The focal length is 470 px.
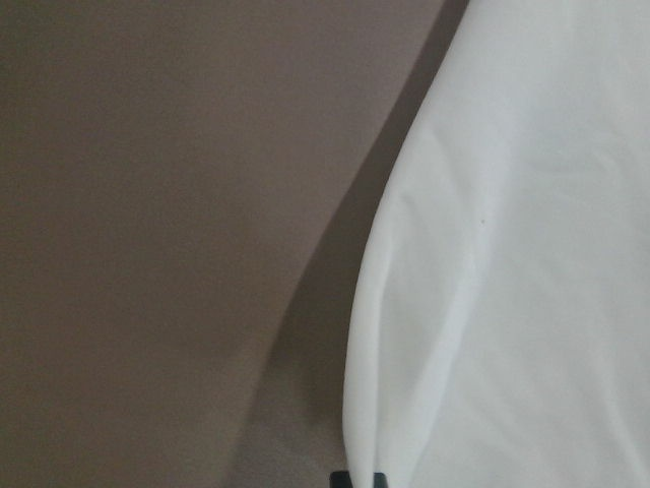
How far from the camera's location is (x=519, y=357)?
0.198 meters

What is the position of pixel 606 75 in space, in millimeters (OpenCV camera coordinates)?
(125, -76, 209)

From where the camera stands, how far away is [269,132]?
0.590 feet

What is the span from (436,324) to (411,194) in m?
0.052

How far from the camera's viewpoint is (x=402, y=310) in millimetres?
182

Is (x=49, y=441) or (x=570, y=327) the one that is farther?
(x=570, y=327)

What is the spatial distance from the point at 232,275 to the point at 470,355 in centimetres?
10.0

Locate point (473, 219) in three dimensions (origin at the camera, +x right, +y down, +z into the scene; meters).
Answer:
(0.061, -0.011, 0.194)

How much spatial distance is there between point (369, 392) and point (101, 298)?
101 mm

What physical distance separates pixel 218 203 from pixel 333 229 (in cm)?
4.4

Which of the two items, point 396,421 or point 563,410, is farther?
point 563,410

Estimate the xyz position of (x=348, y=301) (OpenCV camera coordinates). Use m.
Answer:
(0.009, 0.021, 0.184)

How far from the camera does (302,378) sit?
180mm

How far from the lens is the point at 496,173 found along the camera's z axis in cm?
19.8

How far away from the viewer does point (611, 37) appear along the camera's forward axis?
0.684 feet

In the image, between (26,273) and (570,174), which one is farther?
(570,174)

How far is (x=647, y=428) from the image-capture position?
207mm

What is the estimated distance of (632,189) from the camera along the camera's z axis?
8.27 inches

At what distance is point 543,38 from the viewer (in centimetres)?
20.2

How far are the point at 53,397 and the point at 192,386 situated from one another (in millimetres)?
47

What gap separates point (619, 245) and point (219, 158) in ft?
0.576
